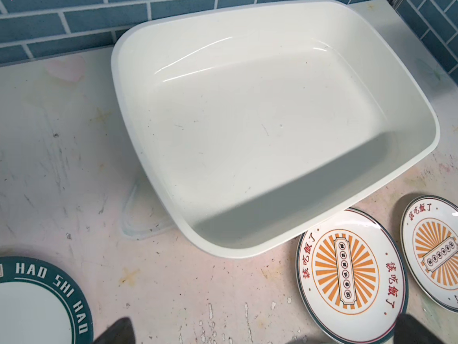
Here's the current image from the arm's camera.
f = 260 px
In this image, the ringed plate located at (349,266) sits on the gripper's right.
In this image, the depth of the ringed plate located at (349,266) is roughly 40 centimetres.
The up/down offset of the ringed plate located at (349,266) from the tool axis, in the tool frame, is 21 centimetres down.
